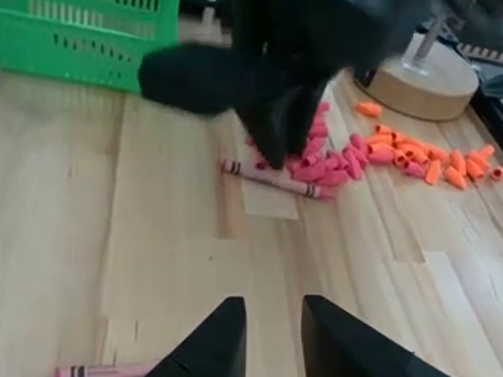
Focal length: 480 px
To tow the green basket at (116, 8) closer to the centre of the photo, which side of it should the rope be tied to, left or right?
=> right
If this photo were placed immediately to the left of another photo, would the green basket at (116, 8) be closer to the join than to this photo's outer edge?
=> no
